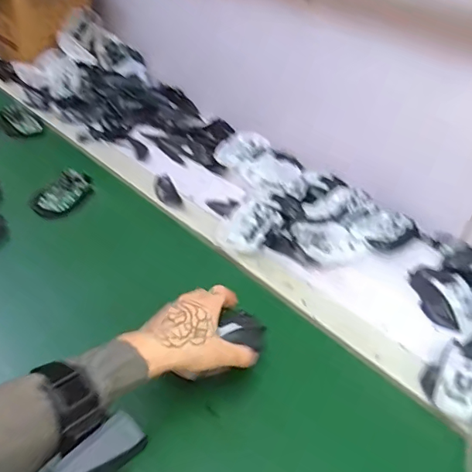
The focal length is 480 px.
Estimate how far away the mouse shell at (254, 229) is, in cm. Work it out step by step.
Opposite edges: (270, 206), (228, 248)
Real size: about 8.9 cm
Size in pixels = sqrt((270 - 228)^2 + (248 - 206)^2) = 59 px
Distance = focal length * real size / size in pixels = 480 * 8.9 / 59 = 72.4 cm
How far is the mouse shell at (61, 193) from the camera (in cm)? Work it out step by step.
Opposite edges: (39, 215), (87, 174)
Real size: about 10.1 cm
Size in pixels = sqrt((87 - 39)^2 + (215 - 174)^2) = 63 px
Distance = focal length * real size / size in pixels = 480 * 10.1 / 63 = 77.0 cm
